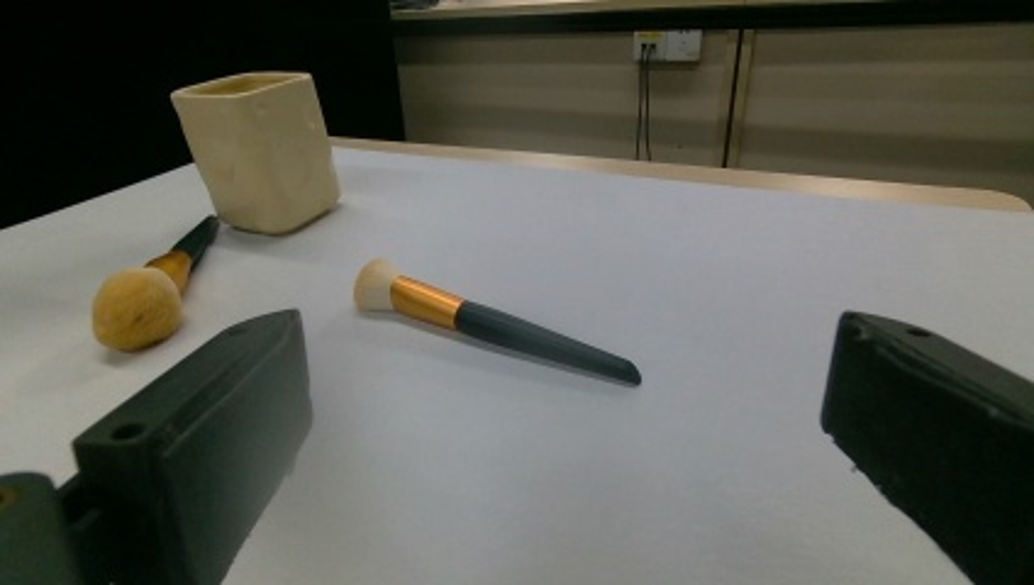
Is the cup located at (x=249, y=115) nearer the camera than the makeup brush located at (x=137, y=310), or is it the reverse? The makeup brush
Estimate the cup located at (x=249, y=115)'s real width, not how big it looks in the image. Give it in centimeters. 9.7 cm
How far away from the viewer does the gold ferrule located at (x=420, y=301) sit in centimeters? 29.1 cm
